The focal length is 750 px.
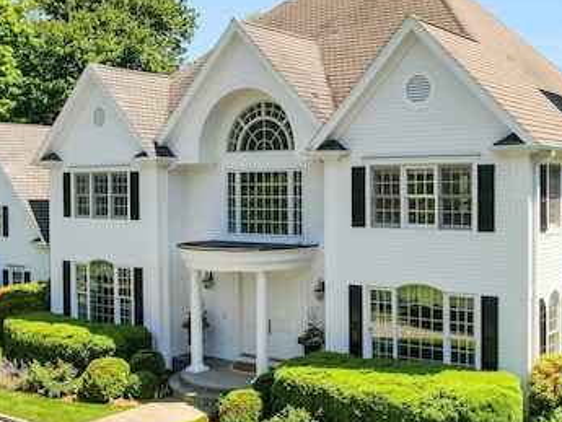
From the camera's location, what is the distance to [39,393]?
68.4 ft

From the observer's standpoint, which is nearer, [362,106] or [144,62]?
[362,106]

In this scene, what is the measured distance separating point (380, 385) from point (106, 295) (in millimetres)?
11510

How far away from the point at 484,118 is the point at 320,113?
4794mm

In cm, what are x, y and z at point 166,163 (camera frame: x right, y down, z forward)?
(-326, -137, 2196)

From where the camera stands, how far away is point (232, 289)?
22195mm

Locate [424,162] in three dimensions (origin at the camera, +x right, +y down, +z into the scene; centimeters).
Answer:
(324, -110, 1662)

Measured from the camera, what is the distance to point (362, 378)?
1571 centimetres

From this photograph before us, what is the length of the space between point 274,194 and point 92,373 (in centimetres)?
672

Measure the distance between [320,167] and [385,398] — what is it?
23.4 ft

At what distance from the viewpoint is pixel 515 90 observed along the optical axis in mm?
16984

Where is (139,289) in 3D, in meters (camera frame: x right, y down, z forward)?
(-4.17, 2.31, 22.67)

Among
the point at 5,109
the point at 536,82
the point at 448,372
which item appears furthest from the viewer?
the point at 5,109

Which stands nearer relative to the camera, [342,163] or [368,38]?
[342,163]

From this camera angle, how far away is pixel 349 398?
15.2 metres

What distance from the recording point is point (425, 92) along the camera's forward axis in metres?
16.6

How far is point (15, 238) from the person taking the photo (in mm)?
29516

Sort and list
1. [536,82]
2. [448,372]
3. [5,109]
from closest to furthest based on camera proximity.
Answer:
[448,372] → [536,82] → [5,109]

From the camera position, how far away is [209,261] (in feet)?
65.1

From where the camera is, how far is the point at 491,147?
613 inches

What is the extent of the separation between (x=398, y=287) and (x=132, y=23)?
3060 centimetres

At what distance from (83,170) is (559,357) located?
1547cm

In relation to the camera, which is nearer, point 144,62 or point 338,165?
point 338,165
